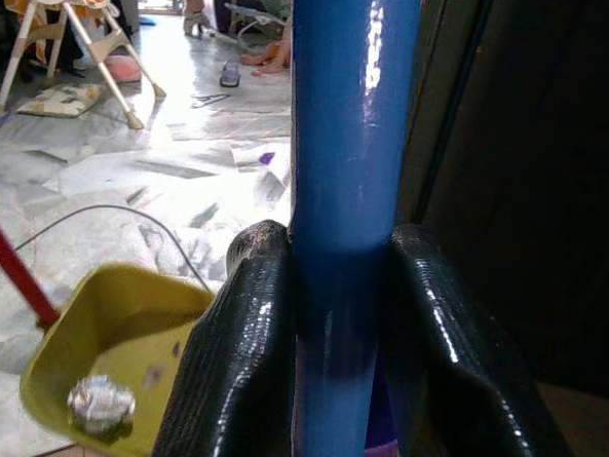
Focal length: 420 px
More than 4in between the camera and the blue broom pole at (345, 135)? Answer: no
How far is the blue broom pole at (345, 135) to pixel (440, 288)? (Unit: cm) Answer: approx. 3.0cm
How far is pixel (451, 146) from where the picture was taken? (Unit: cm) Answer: approx. 76.2cm
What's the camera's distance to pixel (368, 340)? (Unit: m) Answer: approx. 0.091m
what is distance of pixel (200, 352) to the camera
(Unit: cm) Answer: approx. 6.0cm
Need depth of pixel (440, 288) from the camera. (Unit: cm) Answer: approx. 6.9cm
